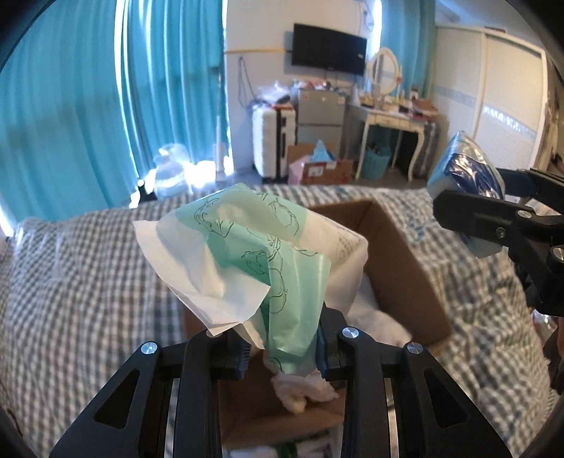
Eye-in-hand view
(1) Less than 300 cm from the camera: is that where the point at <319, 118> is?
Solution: yes
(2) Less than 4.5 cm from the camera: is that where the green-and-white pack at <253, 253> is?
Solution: no
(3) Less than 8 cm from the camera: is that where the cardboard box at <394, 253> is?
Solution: no
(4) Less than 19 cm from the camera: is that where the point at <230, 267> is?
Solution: yes
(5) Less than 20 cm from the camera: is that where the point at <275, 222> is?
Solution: yes
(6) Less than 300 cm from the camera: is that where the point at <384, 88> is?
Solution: yes
